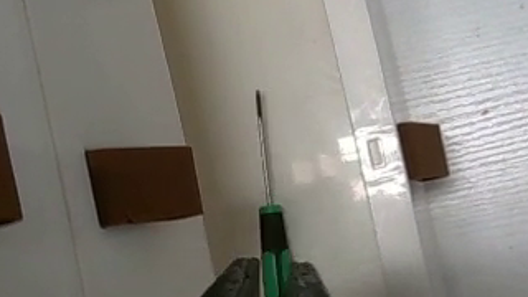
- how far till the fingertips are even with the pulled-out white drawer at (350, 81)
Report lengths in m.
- It's 0.082 metres.
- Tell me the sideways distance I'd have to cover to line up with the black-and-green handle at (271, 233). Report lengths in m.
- 0.006 metres to the left.
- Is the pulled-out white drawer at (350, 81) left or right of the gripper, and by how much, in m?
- Looks like 0.022 metres to the right.
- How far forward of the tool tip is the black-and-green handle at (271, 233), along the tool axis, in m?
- About 0.090 metres, forward only.
